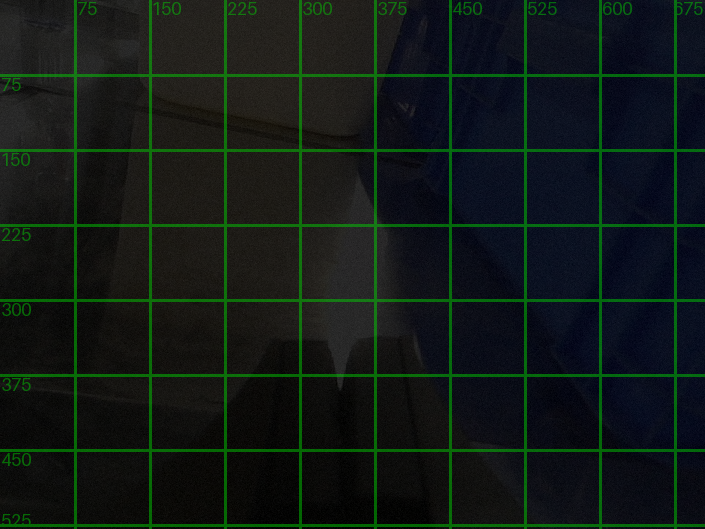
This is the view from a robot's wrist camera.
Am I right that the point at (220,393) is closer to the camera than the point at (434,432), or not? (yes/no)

no

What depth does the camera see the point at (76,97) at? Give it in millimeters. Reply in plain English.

That's 461 mm.

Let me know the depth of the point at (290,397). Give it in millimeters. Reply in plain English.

87 mm or so.

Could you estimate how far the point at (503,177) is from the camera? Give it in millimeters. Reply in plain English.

351 mm or so.

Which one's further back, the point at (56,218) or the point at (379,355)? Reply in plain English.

The point at (56,218) lies farther out.

